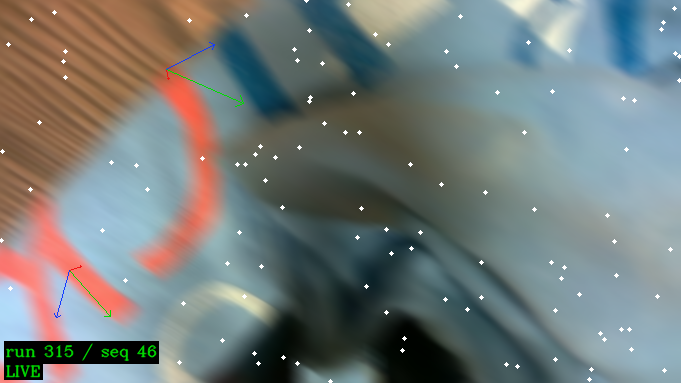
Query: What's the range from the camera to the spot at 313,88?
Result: 3.4 in.
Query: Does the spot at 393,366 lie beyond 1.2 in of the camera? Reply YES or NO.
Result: YES.
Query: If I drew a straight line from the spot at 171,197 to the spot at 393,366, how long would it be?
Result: 2.7 in.
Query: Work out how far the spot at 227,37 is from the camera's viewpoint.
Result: 3.3 in.
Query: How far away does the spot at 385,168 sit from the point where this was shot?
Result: 3.3 in.
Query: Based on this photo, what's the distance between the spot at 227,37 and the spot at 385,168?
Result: 2.0 in.
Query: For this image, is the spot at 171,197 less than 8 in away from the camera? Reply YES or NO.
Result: YES.
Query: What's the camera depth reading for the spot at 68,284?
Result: 3.6 in.
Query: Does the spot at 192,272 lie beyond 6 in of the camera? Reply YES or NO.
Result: NO.
